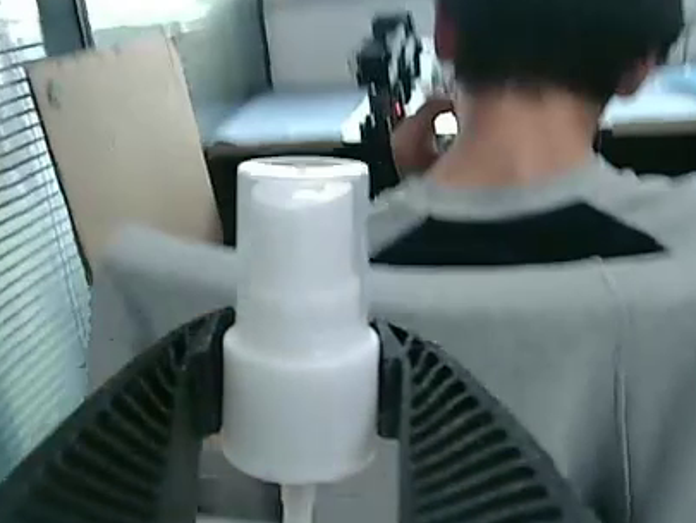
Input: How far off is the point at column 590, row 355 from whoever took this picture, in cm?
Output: 45.1cm
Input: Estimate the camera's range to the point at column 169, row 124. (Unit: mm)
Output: 1390mm
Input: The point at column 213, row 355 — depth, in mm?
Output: 124mm
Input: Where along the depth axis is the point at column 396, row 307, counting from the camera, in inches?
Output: 18.0in
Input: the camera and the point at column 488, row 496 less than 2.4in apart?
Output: Nope
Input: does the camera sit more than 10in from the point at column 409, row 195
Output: Yep
